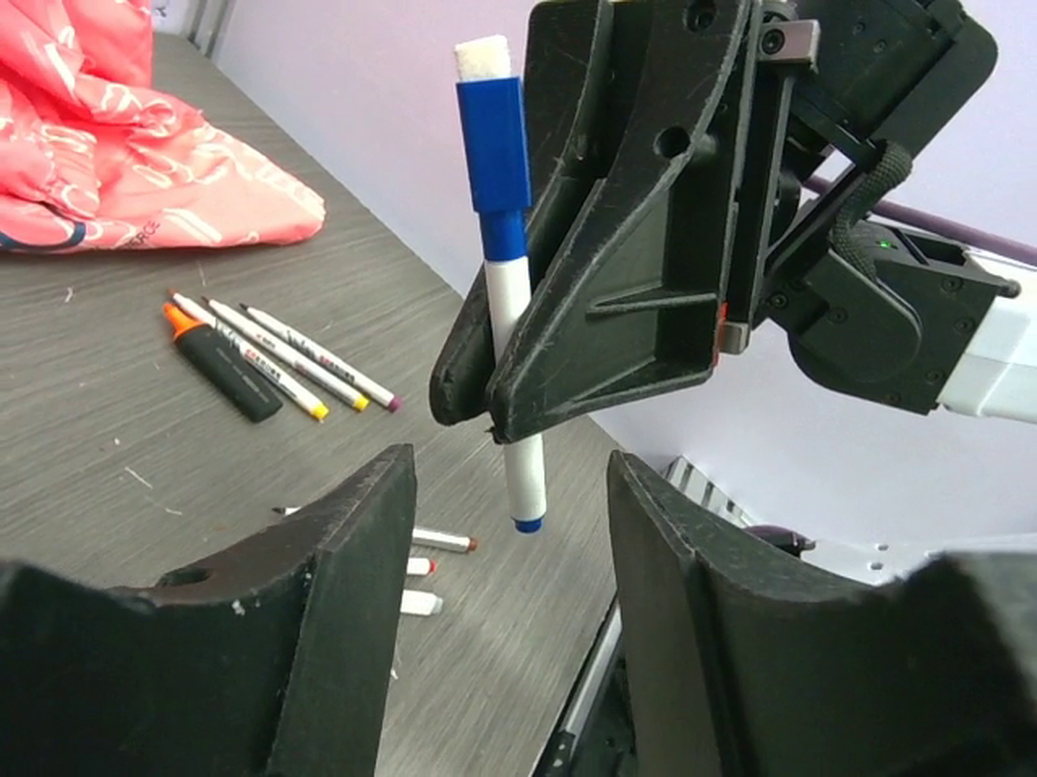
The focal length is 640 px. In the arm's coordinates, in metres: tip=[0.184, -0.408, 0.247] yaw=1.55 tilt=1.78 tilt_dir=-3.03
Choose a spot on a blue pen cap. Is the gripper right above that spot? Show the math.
Blue pen cap: pixel (491, 104)
Going straight down, the gripper lands at: (510, 463)
Offset right in the image ≈ -0.044 m
Offset up in the image ≈ 0.012 m
Image right, in the arm's axes = (cos(yaw), sin(yaw)) = (cos(1.55), sin(1.55)) = (0.021, 1.000)
Image up, in the arm's axes = (-sin(yaw), cos(yaw)) = (-1.000, 0.021)
Move = offset right × image right + offset up × image up = -0.044 × (0.021, 1.000) + 0.012 × (-1.000, 0.021) = (-0.013, -0.044) m
Target = tip + move = (0.184, -0.408) + (-0.013, -0.044) = (0.171, -0.452) m
Length of the move = √((-0.013)² + (-0.044)²) = 0.046 m
Lined up (within 0.02 m)? 0.046 ≥ 0.02, so no
